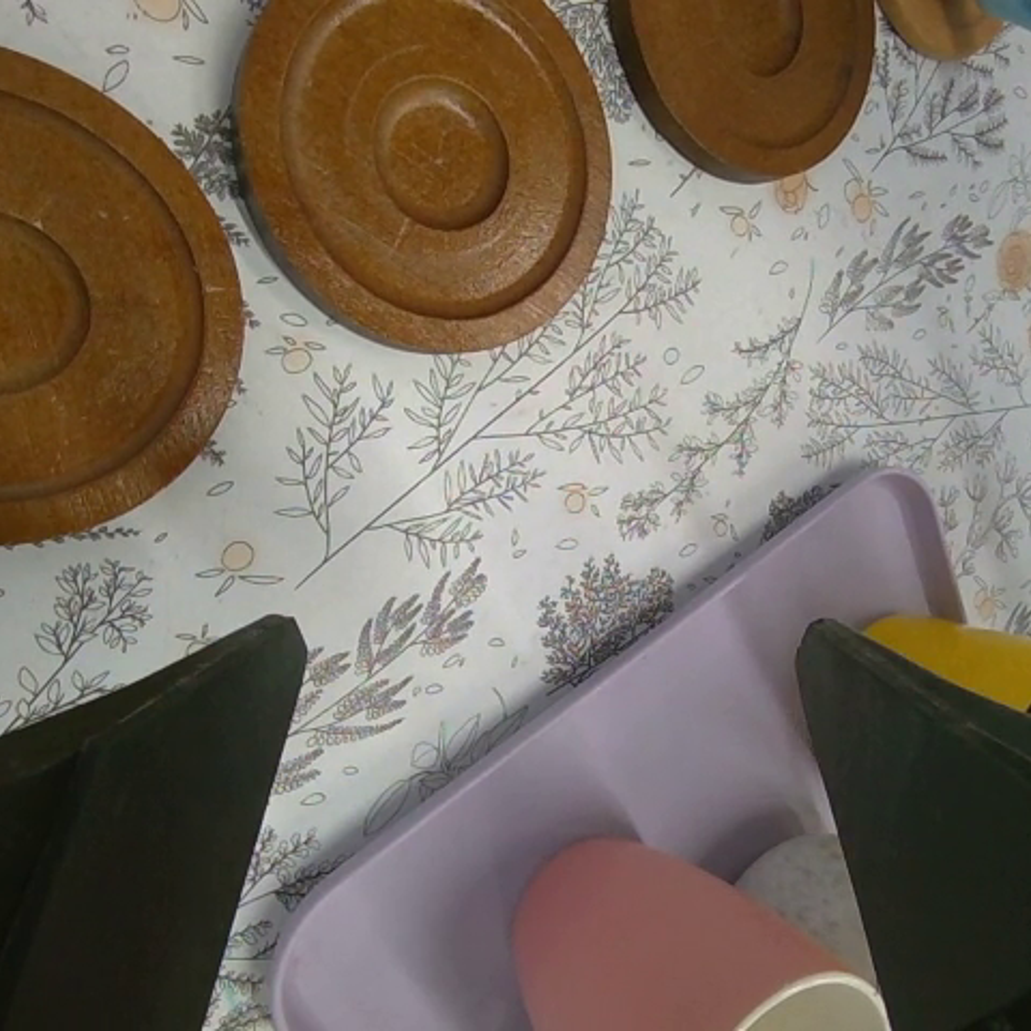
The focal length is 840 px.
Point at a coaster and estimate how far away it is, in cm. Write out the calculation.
Pixel: (59, 306)
Opposite edges: (59, 71), (59, 533)
Apparent span = 533 - 71 = 462 px
Real span ~ 10.3 cm
Distance = focal length * real span / apparent span = 840 * 10.3 / 462 = 18.7 cm
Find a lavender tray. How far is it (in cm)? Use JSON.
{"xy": [679, 752], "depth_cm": 31.3}
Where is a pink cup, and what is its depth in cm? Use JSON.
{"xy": [632, 939], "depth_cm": 23.5}
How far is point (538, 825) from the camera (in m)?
0.284
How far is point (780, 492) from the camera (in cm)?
32.5
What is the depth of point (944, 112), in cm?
34.3
